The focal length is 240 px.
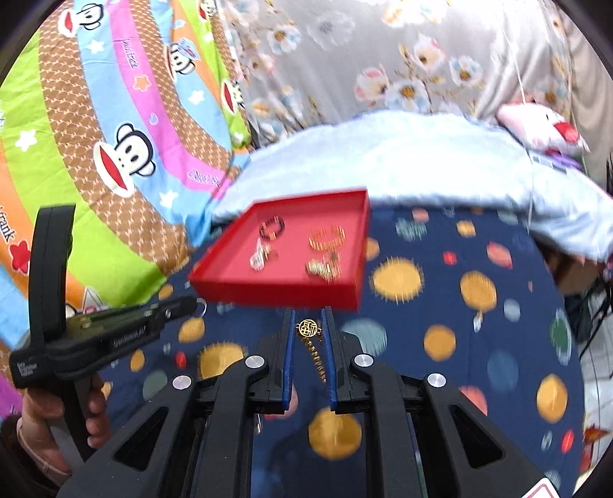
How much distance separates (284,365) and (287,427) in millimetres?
149

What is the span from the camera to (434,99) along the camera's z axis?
0.803m

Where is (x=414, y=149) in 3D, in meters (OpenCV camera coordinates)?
(0.318, -0.322, 0.604)

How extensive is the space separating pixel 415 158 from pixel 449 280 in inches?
16.31

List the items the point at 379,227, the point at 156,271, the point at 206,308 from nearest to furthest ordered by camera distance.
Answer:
the point at 206,308 → the point at 379,227 → the point at 156,271

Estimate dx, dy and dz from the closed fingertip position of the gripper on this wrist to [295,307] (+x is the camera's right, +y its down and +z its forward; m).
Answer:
(-0.016, 0.023, 0.156)

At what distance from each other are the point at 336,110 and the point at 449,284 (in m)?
1.073

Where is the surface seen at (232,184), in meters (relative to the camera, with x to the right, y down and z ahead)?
(-0.231, -0.227, 0.678)

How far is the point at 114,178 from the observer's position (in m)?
0.420

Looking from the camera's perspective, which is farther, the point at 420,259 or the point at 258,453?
the point at 420,259

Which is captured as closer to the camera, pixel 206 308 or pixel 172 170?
pixel 206 308

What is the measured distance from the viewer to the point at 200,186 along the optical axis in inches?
23.93

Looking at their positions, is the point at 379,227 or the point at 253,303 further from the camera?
the point at 379,227

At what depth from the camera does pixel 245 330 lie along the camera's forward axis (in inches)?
11.00

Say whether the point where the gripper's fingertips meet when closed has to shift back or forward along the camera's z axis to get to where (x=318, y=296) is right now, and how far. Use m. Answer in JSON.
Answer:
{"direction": "forward", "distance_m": 0.131}

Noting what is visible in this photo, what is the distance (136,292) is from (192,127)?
61.4cm

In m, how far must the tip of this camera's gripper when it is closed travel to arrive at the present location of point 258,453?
0.148

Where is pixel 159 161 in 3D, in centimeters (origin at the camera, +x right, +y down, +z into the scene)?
(-42.9, -28.1, 55.1)

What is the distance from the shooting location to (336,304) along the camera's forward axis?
26.2 centimetres

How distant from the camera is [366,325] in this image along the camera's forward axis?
244 mm

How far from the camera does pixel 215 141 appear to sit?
72.4cm

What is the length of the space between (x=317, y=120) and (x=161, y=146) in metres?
0.799

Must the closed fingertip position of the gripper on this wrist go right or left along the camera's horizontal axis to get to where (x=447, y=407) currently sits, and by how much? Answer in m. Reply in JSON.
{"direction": "right", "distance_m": 0.041}

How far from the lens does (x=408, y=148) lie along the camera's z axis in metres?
0.618

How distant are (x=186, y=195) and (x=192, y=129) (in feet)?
1.019

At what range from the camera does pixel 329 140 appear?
89.0 centimetres

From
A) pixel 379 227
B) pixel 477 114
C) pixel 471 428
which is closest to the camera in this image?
pixel 471 428
